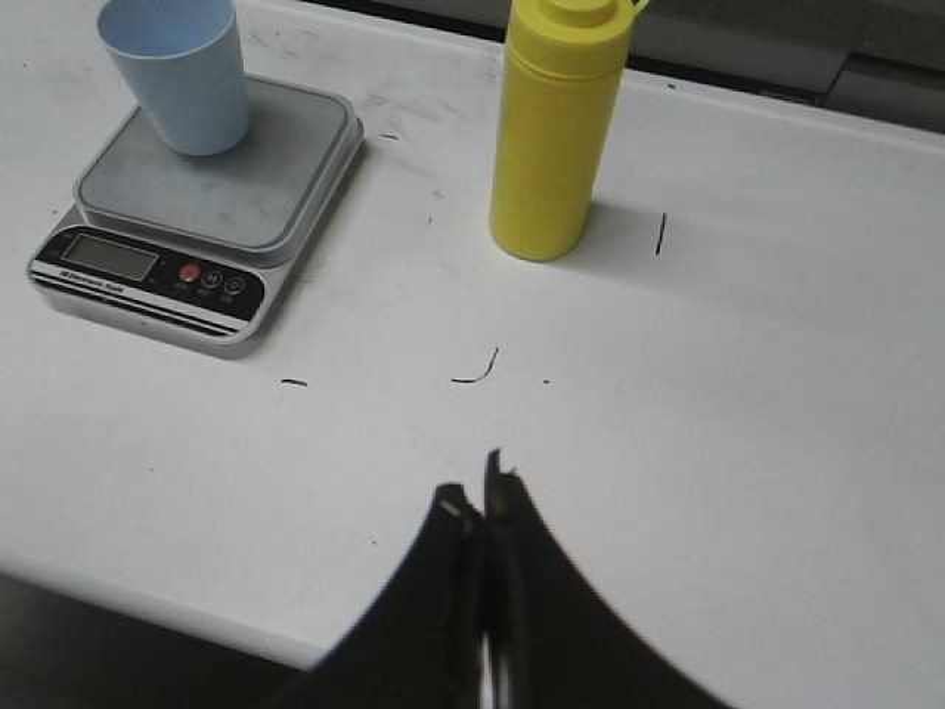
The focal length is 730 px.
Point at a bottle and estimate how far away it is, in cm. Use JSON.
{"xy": [566, 45], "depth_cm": 34.5}
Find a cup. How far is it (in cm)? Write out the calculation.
Pixel: (174, 80)
Endpoints: (128, 82), (240, 65)
Size in pixels = √((240 - 128)² + (82 - 65)²) = 113 px
True size ≈ 6.2 cm
Distance = focal length · true size / size in pixels = 730 · 6.2 / 113 = 40.1 cm
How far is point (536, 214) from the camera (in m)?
0.45
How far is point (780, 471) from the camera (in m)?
0.41
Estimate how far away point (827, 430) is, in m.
0.42
